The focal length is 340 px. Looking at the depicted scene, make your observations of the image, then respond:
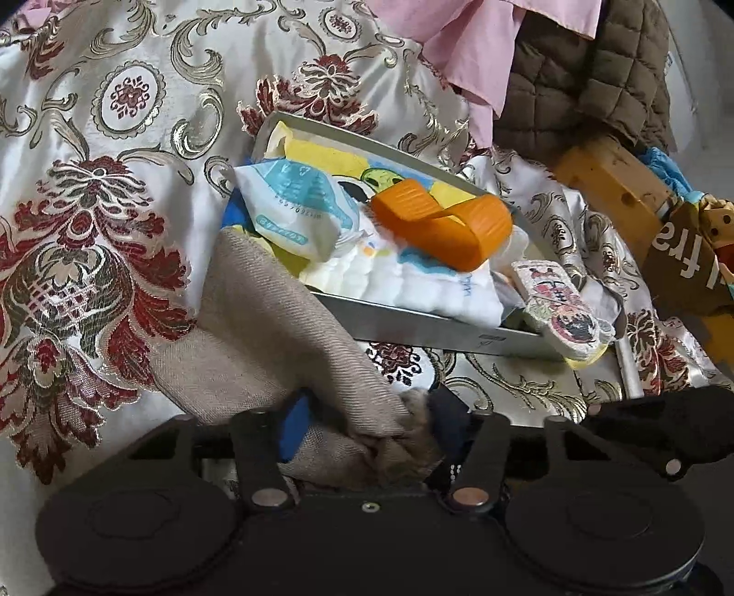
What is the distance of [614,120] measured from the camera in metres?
0.42

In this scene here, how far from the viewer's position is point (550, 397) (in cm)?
24.8

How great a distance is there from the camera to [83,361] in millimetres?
101

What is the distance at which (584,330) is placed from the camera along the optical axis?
0.725 ft

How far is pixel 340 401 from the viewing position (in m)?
0.13

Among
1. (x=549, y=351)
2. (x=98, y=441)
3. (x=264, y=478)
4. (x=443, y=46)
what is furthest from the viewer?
(x=443, y=46)

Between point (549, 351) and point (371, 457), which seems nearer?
point (371, 457)

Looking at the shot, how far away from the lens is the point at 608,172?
1.676 feet

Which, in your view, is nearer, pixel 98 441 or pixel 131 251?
pixel 98 441

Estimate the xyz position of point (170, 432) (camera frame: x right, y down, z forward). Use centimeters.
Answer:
(-6.0, 3.4, 8.5)

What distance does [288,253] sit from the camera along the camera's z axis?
181mm

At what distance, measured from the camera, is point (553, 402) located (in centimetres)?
24.7

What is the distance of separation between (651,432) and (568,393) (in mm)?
164

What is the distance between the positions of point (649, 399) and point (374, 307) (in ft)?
0.49

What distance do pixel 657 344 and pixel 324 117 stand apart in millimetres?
499

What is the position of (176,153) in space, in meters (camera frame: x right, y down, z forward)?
(-0.161, -0.135, 0.227)

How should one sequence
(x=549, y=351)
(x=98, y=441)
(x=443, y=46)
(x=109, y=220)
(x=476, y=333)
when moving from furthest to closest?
(x=443, y=46) > (x=549, y=351) > (x=476, y=333) > (x=109, y=220) > (x=98, y=441)

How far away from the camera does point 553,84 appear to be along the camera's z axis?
52.2 cm

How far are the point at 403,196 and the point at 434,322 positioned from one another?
102mm

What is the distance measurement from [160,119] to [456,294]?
27.0 cm

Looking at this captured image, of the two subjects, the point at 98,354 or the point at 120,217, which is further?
the point at 120,217

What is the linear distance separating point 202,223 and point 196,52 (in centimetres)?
19.3

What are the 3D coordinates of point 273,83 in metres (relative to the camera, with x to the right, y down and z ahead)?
(-0.103, -0.244, 0.288)
